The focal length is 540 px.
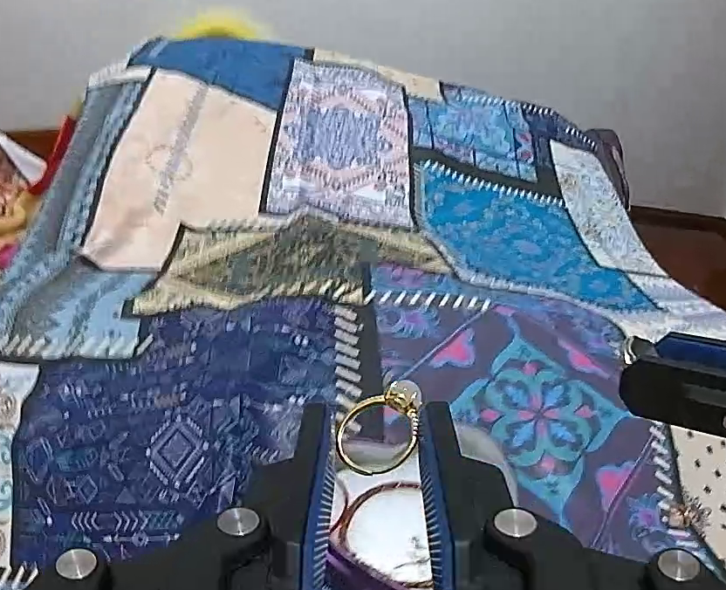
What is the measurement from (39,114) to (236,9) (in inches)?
25.30

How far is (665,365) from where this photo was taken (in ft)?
0.440

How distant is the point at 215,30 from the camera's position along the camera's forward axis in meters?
1.250

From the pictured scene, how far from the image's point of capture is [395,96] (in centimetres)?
72.7

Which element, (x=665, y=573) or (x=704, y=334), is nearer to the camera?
(x=665, y=573)

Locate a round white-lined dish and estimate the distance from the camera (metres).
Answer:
(386, 535), 0.211 metres

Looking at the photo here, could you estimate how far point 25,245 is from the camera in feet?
1.418

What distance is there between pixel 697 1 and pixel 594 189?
127.2 cm

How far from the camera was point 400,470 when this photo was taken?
24.0 centimetres

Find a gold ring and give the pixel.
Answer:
(375, 438)

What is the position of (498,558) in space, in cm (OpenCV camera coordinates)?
(2.1, 4.1, 7.4)

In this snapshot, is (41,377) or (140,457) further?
(41,377)

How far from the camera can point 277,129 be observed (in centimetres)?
63.2

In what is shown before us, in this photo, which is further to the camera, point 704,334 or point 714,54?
point 714,54

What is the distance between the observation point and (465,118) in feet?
2.421

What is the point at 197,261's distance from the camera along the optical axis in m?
0.439

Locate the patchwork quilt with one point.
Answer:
(168, 421)

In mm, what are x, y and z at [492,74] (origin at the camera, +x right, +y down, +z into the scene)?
(379, -650, 1456)

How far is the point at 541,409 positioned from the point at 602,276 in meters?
0.337

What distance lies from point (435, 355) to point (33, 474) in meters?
0.244
